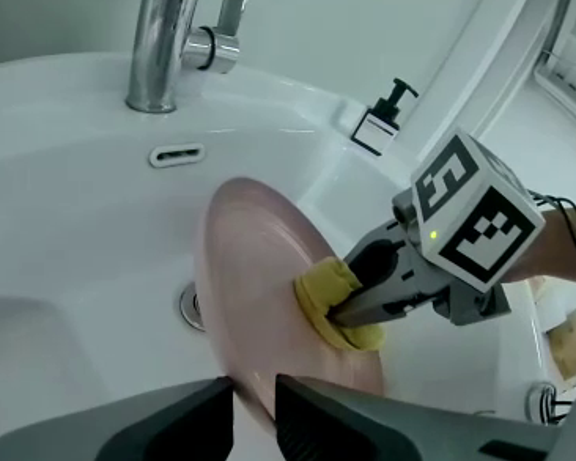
| the point at (354, 214) camera distance | 399 mm |
| foreground pick, the point at (277, 153) vs the point at (461, 287) | the point at (461, 287) |
| pixel of the drain | (192, 312) |
| folded yellow cloth pixel | (321, 287) |
